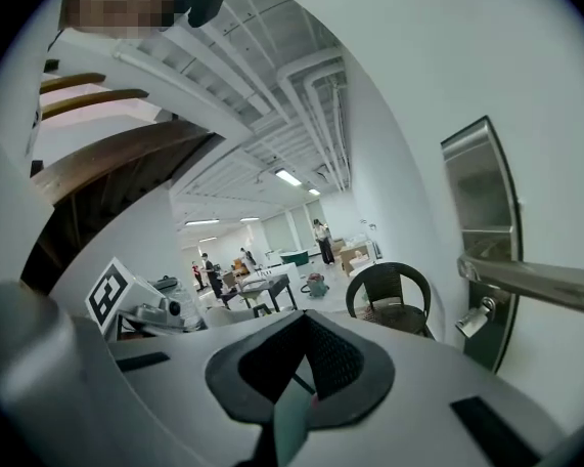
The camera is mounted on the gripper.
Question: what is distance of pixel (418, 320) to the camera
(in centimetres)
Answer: ~66.6 cm.

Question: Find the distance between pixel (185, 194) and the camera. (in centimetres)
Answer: ~264.6 cm.

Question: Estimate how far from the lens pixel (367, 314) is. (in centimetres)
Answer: ~96.5 cm.

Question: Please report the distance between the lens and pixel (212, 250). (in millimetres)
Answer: ~4525 mm.

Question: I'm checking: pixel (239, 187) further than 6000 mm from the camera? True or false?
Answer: False.

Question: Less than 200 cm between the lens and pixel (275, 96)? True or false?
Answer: True.

